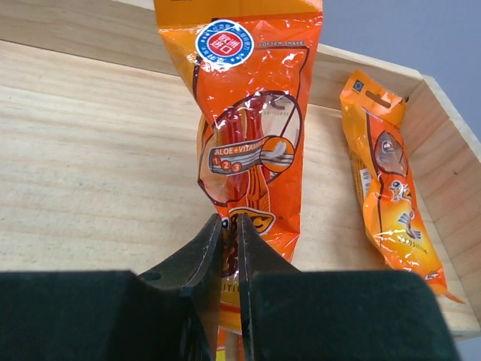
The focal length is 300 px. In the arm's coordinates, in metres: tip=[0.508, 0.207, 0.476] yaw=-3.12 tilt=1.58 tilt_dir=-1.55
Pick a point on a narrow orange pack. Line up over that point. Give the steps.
Narrow orange pack: at (243, 54)
Going straight down, the gripper lands at: (230, 221)
Error right in the image ≈ -0.010 m, after correcting for the viewing angle (in raw pixels, the point is right of the landing spot)
Error up in the image ≈ 0.029 m
Image right, in the arm's axes = (cos(yaw), sin(yaw)) = (cos(-3.12), sin(-3.12)) = (-1.000, -0.022)
Image up, in the arm's axes = (-sin(yaw), cos(yaw)) = (0.022, -1.000)
Move = error right × image right + error up × image up = -0.010 × (-1.000, -0.022) + 0.029 × (0.022, -1.000) = (0.011, -0.029) m
Target = tip + move = (0.508, 0.207) + (0.011, -0.029) = (0.519, 0.178) m
Distance to move = √(0.011² + (-0.029)²) = 0.031 m
Lined up before moving (within 0.02 m)? 0.031 ≥ 0.02, so no
